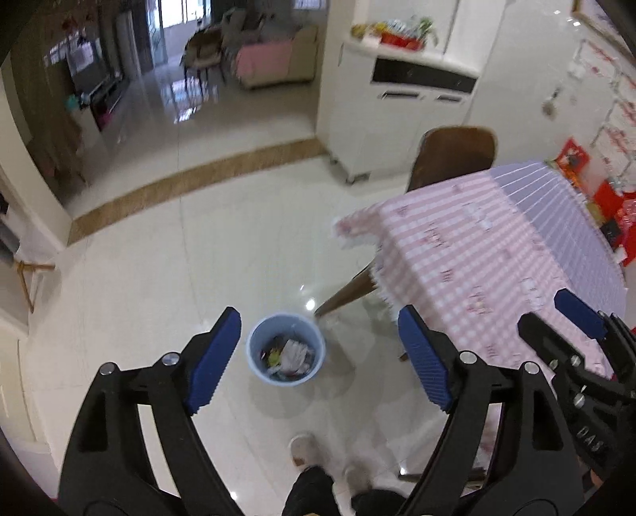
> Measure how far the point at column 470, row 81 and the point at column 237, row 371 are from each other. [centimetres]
~205.8 cm
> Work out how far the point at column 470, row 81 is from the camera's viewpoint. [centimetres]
~109.0 cm
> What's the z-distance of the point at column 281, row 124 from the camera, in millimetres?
~1900 mm
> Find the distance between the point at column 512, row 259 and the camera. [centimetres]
~41.1 cm
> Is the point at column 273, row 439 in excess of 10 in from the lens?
Yes
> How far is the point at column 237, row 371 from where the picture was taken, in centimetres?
~86.0 cm
